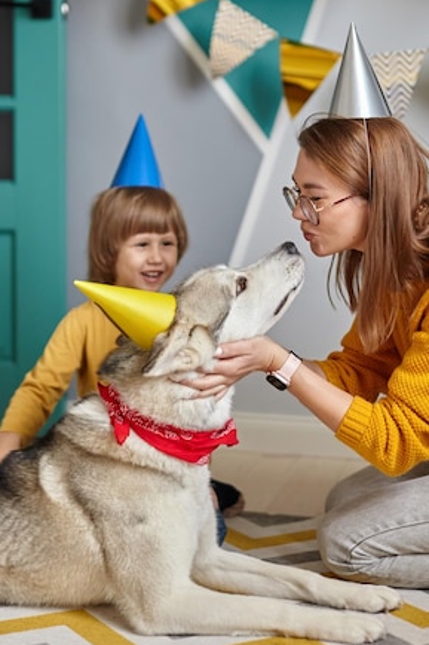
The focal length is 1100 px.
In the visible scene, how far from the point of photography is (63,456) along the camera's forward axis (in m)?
2.29

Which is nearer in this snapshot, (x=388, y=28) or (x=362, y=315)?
(x=362, y=315)

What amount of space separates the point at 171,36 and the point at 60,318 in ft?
3.41

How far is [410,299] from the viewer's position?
2379mm

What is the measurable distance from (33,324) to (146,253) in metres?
0.98

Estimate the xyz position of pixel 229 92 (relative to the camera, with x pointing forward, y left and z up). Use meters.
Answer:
(3.73, -0.05, 0.78)

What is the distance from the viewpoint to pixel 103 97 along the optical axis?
3.86 meters

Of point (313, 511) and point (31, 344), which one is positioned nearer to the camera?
point (313, 511)

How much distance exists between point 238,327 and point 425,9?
179cm

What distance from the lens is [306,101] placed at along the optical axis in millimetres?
3614

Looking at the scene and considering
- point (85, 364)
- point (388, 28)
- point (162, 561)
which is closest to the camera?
point (162, 561)

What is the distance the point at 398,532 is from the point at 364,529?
0.24ft

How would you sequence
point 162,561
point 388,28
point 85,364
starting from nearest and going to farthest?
point 162,561 < point 85,364 < point 388,28

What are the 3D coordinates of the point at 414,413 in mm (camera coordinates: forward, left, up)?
(2221, -402, -183)

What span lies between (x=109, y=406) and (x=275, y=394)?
164 cm

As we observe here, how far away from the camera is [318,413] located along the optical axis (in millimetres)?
2267

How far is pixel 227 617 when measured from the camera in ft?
6.91

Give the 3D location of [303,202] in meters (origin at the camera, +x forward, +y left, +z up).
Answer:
(2.32, -0.19, 0.25)

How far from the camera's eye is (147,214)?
2.96 m

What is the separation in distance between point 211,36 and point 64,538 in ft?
6.62

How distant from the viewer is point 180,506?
2196 mm

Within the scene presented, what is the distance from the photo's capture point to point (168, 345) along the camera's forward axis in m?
2.06
